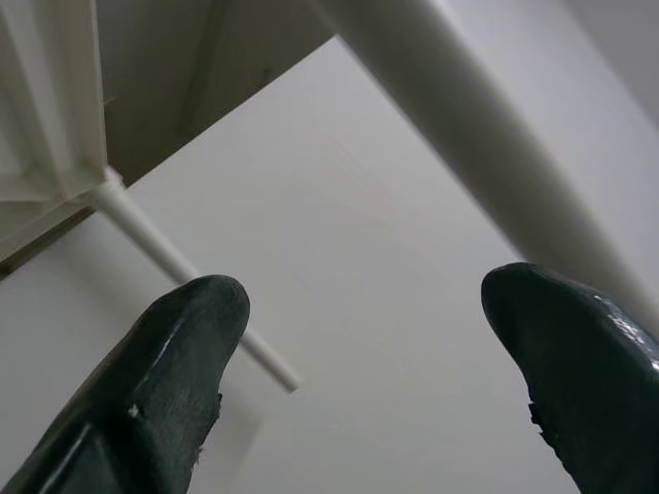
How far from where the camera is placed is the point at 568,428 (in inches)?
2.74

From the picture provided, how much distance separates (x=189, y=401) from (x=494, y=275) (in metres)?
0.070

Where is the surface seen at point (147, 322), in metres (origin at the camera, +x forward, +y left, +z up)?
(0.071, 0.031, -0.014)

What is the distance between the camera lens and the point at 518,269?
0.091 m

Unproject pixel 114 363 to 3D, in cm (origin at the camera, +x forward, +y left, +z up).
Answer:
(6.3, 3.3, -1.9)

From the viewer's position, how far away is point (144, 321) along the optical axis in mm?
72

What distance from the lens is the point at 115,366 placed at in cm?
6.2

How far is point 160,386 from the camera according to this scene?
0.197 feet

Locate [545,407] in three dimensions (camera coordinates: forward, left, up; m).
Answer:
(0.075, -0.039, -0.030)

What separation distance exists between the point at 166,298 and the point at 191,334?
1.2cm

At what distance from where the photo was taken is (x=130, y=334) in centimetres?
7.0

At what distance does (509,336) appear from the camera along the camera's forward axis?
0.092 metres

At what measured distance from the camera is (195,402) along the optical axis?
0.231ft

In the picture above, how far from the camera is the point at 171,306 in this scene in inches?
2.94
